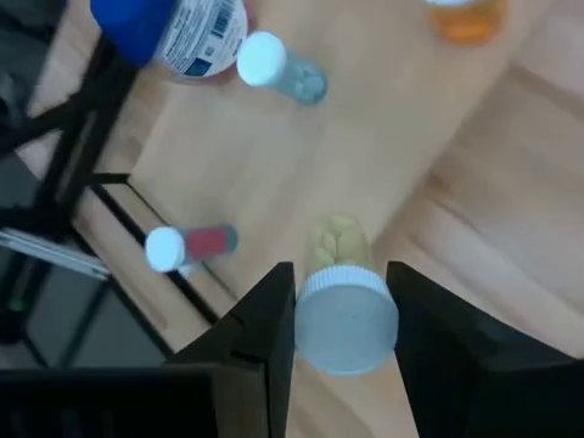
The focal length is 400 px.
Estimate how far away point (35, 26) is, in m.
1.349
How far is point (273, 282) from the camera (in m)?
0.090
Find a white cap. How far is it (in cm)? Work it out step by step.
Position in the image: (346, 321)
Edge pixels: (346, 265), (346, 375)
Size in the image = 375 - 265 = 110 px
Actual size ≈ 2.5 cm
Depth = focal length * actual size / size in the image = 400 * 2.5 / 110 = 9.1 cm
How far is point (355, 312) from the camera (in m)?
0.088
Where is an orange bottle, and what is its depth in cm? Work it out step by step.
Position in the image: (467, 20)
Edge pixels: (432, 22), (503, 22)
Size in the image = 503 - 432 = 71 px
Actual size ≈ 3.4 cm
Depth = focal length * actual size / size in the image = 400 * 3.4 / 71 = 19.2 cm
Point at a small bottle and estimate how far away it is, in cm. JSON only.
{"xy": [270, 67], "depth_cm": 19.4}
